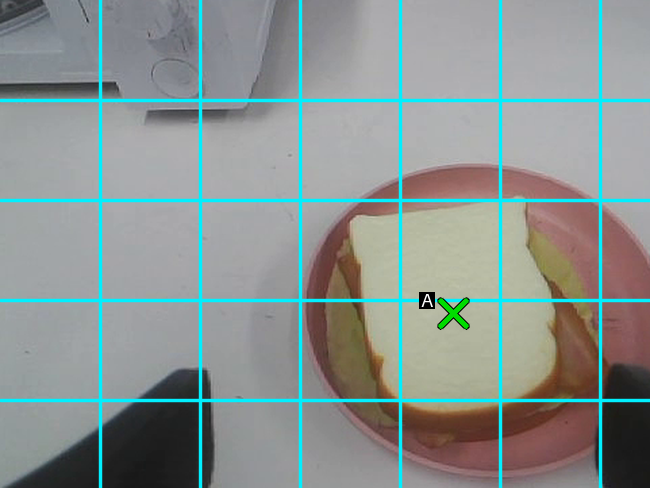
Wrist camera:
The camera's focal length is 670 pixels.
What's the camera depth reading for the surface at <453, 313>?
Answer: 34.7 cm
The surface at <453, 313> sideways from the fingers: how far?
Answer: right by 2.9 cm
